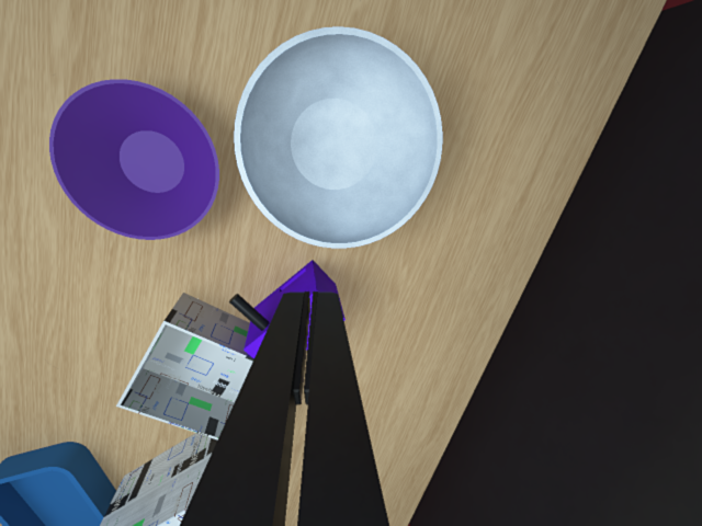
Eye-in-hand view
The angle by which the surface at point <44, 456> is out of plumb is 0°.
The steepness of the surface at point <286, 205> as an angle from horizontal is 59°.
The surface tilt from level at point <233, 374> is 0°.
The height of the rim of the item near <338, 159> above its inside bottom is 5.2 centimeters.
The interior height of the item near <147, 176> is 2.6 centimeters.
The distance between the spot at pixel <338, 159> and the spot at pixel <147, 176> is 15.0 centimeters.
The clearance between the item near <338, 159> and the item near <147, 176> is 2.1 centimeters.
